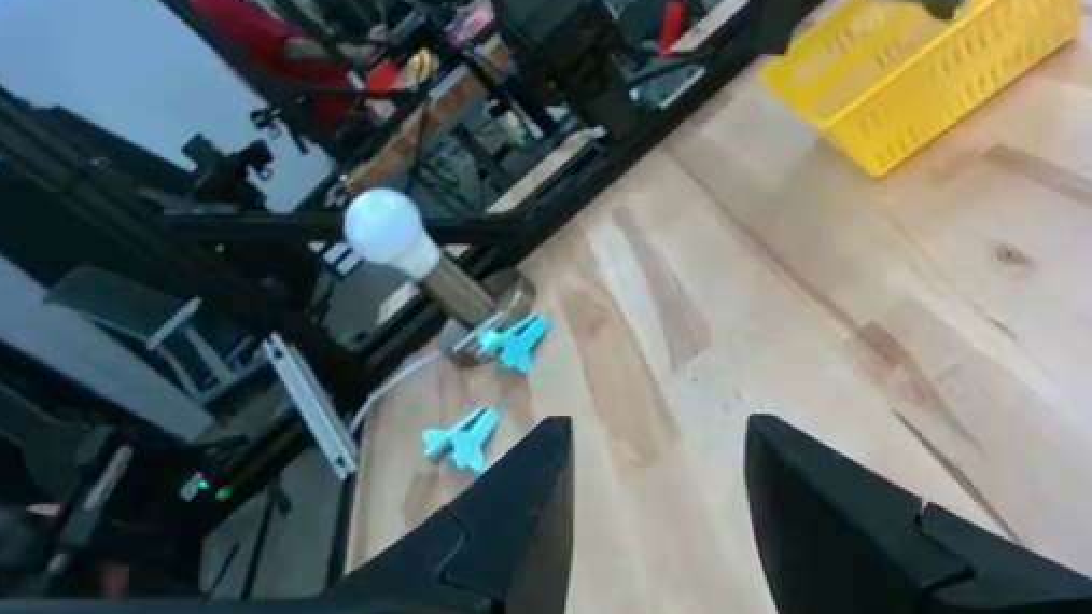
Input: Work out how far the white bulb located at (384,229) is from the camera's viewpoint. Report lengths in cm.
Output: 53.3 cm.
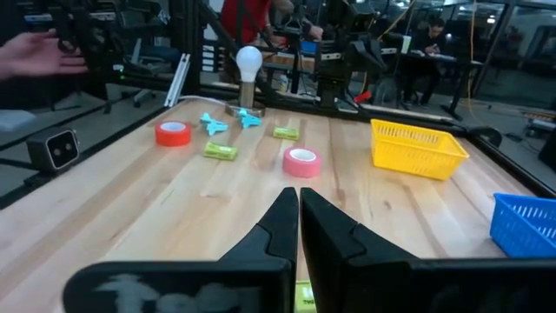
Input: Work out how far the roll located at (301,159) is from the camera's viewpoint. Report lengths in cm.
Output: 46.9 cm.
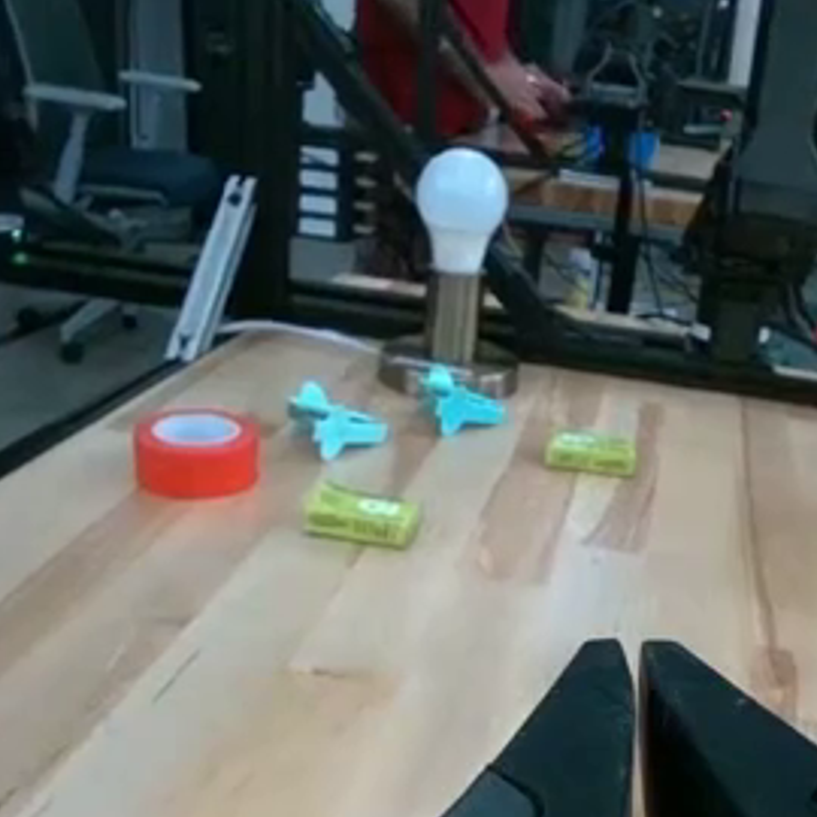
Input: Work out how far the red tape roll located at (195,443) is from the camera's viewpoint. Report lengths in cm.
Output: 48.5 cm.
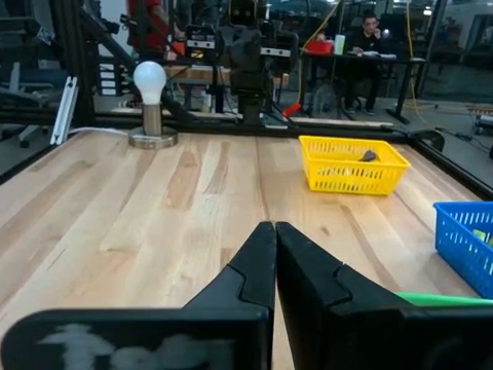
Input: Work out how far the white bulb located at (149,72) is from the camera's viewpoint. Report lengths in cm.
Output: 60.5 cm.
